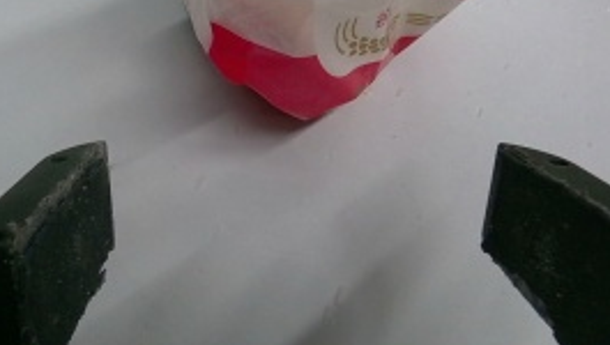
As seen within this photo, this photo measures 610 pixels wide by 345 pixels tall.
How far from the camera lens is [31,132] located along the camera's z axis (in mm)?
137

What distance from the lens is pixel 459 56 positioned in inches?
7.59

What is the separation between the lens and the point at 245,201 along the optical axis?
143mm

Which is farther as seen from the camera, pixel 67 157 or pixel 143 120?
pixel 143 120

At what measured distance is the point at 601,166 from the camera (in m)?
0.180

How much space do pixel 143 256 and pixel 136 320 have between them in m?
0.016

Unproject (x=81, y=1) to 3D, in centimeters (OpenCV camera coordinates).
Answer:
(-7.8, -6.0, 16.4)

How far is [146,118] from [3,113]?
41mm

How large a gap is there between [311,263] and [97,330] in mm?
57

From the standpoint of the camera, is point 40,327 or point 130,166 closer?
point 40,327

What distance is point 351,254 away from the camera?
142mm

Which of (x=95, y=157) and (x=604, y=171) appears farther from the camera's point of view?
(x=604, y=171)

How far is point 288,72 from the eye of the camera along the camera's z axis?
0.377ft

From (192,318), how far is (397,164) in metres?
0.078

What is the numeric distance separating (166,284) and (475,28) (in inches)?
6.09

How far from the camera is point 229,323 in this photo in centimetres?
12.5

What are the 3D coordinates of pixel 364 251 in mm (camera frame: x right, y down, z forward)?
(16, 22, 144)

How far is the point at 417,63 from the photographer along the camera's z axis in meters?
0.186

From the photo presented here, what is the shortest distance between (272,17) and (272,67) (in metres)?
0.014

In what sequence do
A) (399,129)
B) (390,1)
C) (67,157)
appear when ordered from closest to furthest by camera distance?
(67,157) → (390,1) → (399,129)

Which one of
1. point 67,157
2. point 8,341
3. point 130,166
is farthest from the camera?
point 130,166

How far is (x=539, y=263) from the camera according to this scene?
89 mm

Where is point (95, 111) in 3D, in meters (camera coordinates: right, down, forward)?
(-0.063, -0.018, 0.145)
